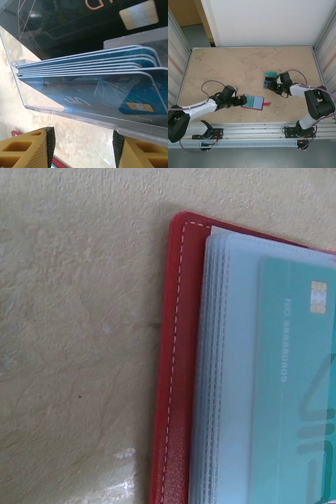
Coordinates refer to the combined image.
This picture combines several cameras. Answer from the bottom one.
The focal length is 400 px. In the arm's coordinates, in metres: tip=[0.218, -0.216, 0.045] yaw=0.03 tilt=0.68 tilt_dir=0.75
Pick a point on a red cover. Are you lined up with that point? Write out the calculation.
Red cover: pixel (171, 414)
Where the gripper would land, going straight down: (134, 459)
Error right in the image ≈ 0.009 m
Error up in the image ≈ 0.014 m
Image right, in the arm's axes = (cos(yaw), sin(yaw)) = (cos(0.03), sin(0.03)) = (1.000, 0.030)
Image up, in the arm's axes = (-sin(yaw), cos(yaw)) = (-0.030, 1.000)
Move = error right × image right + error up × image up = 0.009 × (1.000, 0.030) + 0.014 × (-0.030, 1.000) = (0.009, 0.014) m
Goal = tip + move = (0.218, -0.216) + (0.009, 0.014) = (0.227, -0.202) m
Length of the move = √(0.009² + 0.014²) = 0.017 m
Lined up (within 0.02 m)? 0.017 < 0.02, so yes
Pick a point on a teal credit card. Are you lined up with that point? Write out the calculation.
Teal credit card: pixel (306, 403)
Where the gripper would land, going straight down: (134, 459)
Error right in the image ≈ 0.057 m
Error up in the image ≈ 0.014 m
Image right, in the arm's axes = (cos(yaw), sin(yaw)) = (cos(0.03), sin(0.03)) = (1.000, 0.030)
Image up, in the arm's axes = (-sin(yaw), cos(yaw)) = (-0.030, 1.000)
Move = error right × image right + error up × image up = 0.057 × (1.000, 0.030) + 0.014 × (-0.030, 1.000) = (0.057, 0.016) m
Goal = tip + move = (0.218, -0.216) + (0.057, 0.016) = (0.275, -0.200) m
Length of the move = √(0.057² + 0.016²) = 0.059 m
Lined up (within 0.02 m)? 0.059 ≥ 0.02, so no
